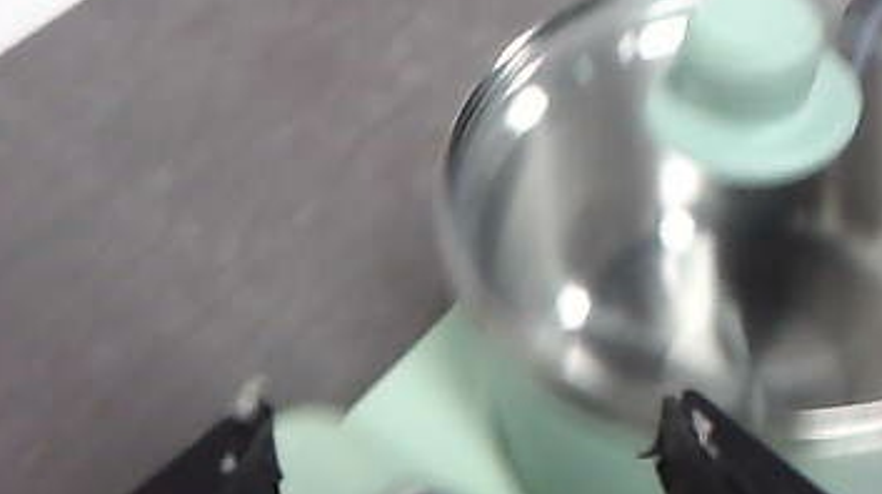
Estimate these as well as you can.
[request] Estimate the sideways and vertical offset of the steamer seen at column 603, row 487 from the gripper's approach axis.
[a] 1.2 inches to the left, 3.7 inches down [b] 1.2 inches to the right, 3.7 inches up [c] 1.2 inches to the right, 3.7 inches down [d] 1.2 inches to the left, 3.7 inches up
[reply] c
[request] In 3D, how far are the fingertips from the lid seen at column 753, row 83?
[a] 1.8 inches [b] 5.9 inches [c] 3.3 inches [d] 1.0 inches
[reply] b
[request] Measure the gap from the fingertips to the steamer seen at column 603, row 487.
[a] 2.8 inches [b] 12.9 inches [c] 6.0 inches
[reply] c
